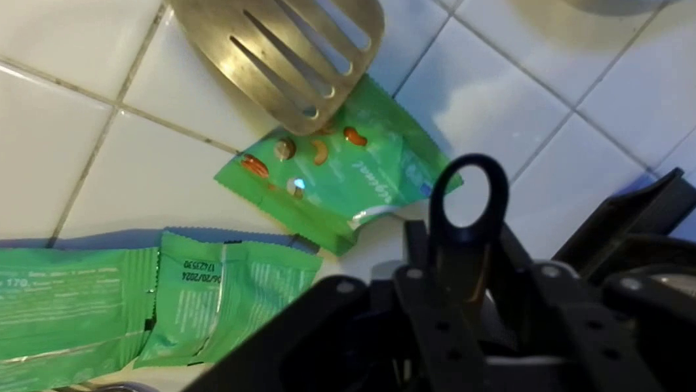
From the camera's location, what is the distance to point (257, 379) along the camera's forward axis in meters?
0.09

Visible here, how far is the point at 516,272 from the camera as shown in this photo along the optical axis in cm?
13.2

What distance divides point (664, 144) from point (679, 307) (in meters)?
0.28

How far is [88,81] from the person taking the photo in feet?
0.66

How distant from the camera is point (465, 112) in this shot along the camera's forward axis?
0.27 m

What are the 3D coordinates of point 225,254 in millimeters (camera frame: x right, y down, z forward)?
(-64, 31, 257)

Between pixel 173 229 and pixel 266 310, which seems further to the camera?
pixel 266 310

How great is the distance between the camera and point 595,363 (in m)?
0.08

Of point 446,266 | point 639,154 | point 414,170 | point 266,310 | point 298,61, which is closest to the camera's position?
point 446,266

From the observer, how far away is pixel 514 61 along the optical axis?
0.26 metres

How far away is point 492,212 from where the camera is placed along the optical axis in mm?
156

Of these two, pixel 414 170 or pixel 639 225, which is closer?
pixel 414 170

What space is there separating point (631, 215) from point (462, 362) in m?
0.31

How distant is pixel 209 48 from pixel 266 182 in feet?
0.23

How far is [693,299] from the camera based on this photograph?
111mm

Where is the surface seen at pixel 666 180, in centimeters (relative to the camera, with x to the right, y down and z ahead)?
(21.8, -1.1, 31.9)

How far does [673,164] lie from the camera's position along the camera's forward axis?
0.35 meters

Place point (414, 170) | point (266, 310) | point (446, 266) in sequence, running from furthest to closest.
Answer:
point (266, 310), point (414, 170), point (446, 266)

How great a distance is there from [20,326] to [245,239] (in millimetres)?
109

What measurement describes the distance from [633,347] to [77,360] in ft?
0.85

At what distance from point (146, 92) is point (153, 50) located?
0.061ft

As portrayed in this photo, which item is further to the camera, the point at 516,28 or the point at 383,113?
the point at 516,28

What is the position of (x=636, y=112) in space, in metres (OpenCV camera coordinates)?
(0.190, -0.055, 0.307)
